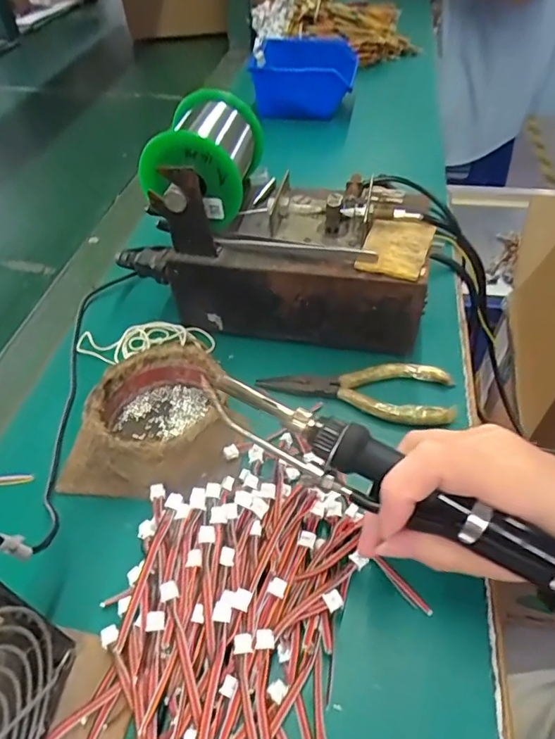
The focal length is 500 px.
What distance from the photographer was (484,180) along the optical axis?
1235 mm

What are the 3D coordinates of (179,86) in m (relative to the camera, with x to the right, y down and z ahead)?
(-0.192, -0.552, 0.973)

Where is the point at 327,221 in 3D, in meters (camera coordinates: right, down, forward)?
(0.035, -0.104, 0.350)

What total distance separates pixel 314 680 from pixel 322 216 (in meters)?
0.285

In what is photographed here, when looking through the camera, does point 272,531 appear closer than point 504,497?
No

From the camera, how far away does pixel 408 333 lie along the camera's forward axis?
0.344 metres

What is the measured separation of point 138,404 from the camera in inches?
13.39

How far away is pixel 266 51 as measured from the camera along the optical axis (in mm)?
652

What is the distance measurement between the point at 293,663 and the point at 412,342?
0.215 meters

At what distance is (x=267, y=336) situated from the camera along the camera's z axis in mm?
379

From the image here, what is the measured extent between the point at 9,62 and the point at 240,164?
2.626ft

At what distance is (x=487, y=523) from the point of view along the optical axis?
7.94 inches

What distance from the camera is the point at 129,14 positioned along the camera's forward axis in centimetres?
90.7

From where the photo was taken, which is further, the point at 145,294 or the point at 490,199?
the point at 490,199

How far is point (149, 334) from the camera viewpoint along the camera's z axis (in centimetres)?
39.1

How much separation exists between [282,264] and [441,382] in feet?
0.445

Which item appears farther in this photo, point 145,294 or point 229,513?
point 145,294

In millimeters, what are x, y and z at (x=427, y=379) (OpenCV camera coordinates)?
(104, 7, 347)

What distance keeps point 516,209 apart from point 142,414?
1.180 m

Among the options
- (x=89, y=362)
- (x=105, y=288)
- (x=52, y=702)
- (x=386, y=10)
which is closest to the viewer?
(x=52, y=702)

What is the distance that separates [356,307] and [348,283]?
21 mm

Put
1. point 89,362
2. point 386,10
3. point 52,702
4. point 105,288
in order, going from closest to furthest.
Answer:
point 52,702, point 89,362, point 105,288, point 386,10

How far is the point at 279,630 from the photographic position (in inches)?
9.19
